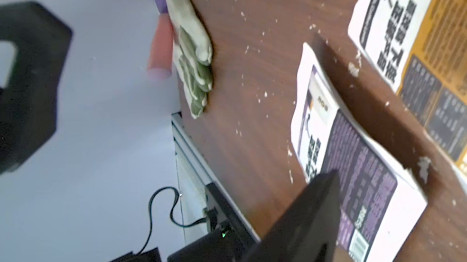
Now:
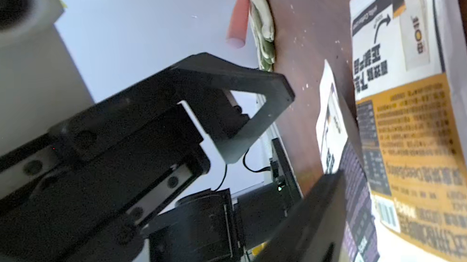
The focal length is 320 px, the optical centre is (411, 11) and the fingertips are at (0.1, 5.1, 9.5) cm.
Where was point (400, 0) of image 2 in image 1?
out of view
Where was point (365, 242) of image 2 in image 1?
[363, 212]
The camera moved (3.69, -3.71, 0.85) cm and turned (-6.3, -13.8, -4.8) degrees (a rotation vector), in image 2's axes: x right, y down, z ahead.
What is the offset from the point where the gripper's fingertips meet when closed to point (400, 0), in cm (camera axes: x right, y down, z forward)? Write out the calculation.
In image 1: out of view, so can't triangulate
Estimated depth ≈ 13.0 cm
Right of the camera = (x − centre x) × depth ÷ focal length = (400 − 411) × 13.0 ÷ 320 = -0.4 cm
Down from the camera = (y − centre y) × depth ÷ focal length = (0 − 11) × 13.0 ÷ 320 = -0.4 cm
From the fingertips = (right, down, depth) − fingertips = (-0.4, -0.4, 13.0) − (0.1, 5.1, 9.5) = (-0.5, -5.5, 3.5) cm
Would closing now pinch that exact spot? no
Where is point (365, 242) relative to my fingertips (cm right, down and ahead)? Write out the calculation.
In image 1: (363, 212)
Lens distortion: small
With the camera's turn undone = (363, 212) rotated by (6.3, 13.8, 4.8) degrees = (427, 163)
Disparity in y = 163 − 242 = -79 px
Pixels from centre = 163 − 11 = 152 px
Depth = (focal length × move down − pixels from centre × move ahead) ÷ disparity = (320 × (-3.71) − 152 × 0.85) ÷ (-79) = (-1187.2 − 129.2) ÷ (-79) = -1316.4 ÷ (-79) = 16.7 cm
Right of the camera ≈ -2.5 cm
Down from the camera ≈ 11.3 cm
From the fingertips = (right, down, depth) − fingertips = (-2.5, 11.3, 16.7) − (0.1, 5.1, 9.5) = (-2.6, 6.2, 7.2) cm
Would closing now pinch that exact spot? no
